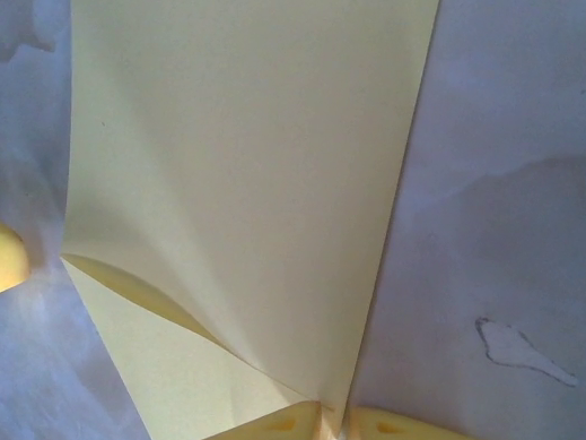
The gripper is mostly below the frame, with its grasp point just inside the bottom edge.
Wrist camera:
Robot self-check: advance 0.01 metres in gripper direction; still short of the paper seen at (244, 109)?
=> Yes.
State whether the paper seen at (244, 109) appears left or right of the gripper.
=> Going by the photo, left.
